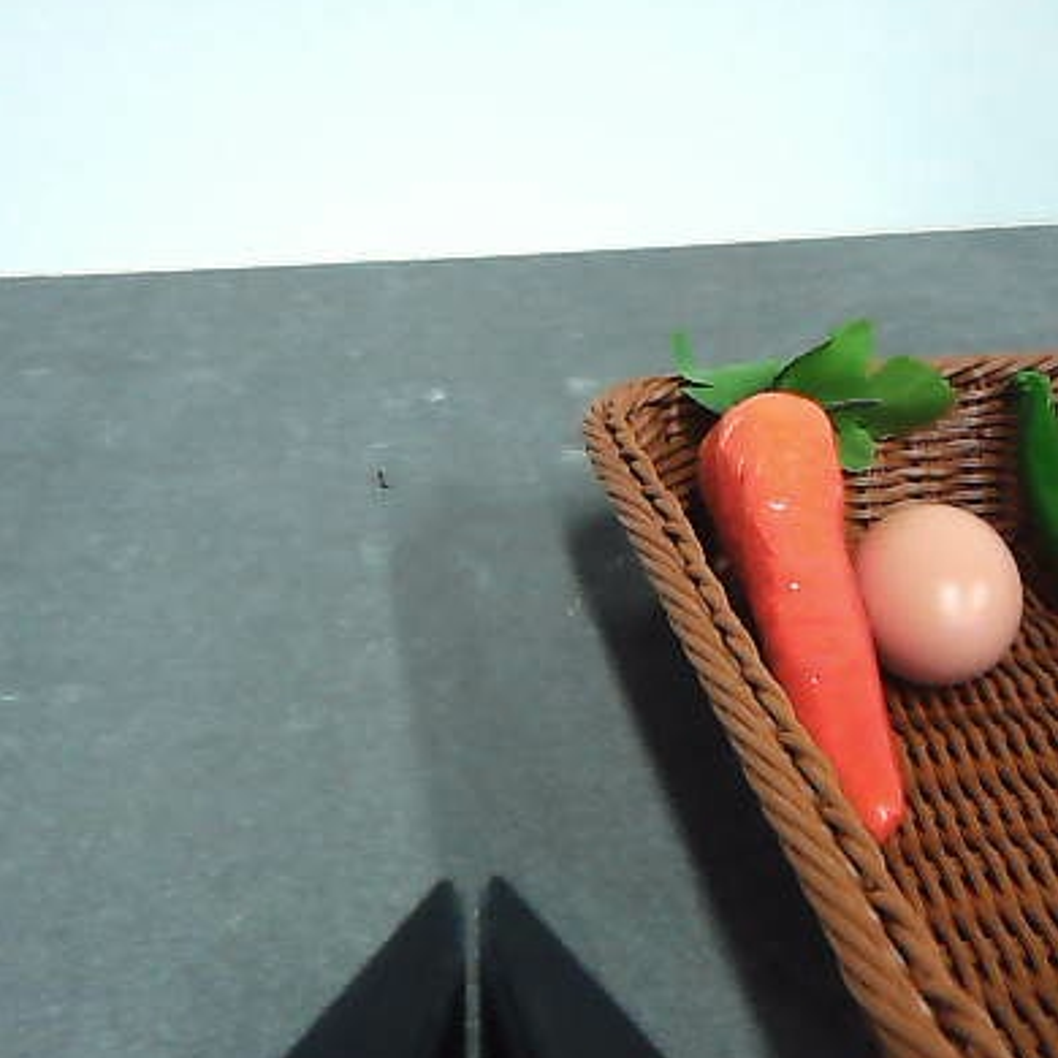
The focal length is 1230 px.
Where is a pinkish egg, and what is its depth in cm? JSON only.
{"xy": [937, 576], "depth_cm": 32.0}
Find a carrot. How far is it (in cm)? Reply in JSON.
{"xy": [769, 454], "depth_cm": 34.2}
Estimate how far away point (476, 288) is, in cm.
67.8
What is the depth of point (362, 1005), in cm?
9.5
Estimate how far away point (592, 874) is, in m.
0.299
